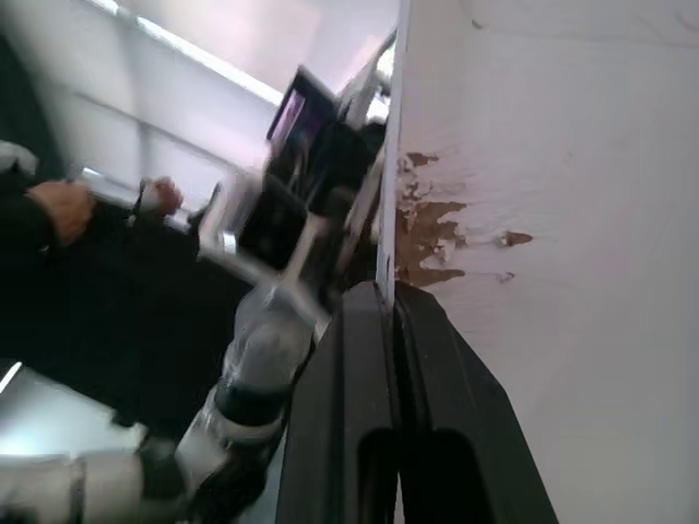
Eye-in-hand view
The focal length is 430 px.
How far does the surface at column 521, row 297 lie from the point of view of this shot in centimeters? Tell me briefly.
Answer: Looks like 13.1 cm.
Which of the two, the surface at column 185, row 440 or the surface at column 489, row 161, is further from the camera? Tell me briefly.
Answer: The surface at column 185, row 440 is more distant.
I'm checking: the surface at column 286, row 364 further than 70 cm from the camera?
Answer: no
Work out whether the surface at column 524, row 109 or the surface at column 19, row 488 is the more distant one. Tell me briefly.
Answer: Farther: the surface at column 19, row 488
